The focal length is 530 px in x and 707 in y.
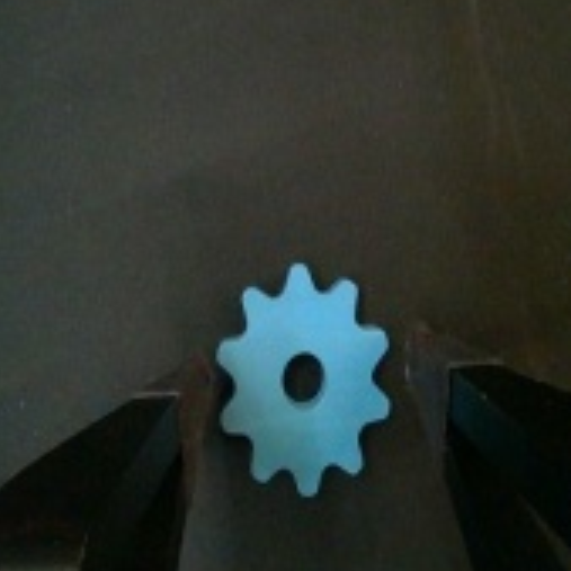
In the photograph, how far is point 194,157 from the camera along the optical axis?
149mm

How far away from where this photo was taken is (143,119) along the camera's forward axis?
148mm

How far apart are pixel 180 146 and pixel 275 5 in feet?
0.13

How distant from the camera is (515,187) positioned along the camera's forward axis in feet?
0.49

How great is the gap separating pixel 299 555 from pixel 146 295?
0.238 ft

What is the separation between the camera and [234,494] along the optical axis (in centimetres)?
15.5

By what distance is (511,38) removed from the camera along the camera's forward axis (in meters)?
0.15

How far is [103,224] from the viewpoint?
0.494ft

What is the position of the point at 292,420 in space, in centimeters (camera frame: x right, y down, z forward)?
(0.2, 2.8, 14.8)

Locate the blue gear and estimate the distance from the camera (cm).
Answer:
(305, 376), 15.1 cm

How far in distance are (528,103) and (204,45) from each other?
9.2cm

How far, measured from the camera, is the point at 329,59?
147 millimetres

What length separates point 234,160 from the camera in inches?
5.87

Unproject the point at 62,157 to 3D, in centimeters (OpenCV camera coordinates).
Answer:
(-6.2, -2.7, 14.9)

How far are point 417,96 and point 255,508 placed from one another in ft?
0.33
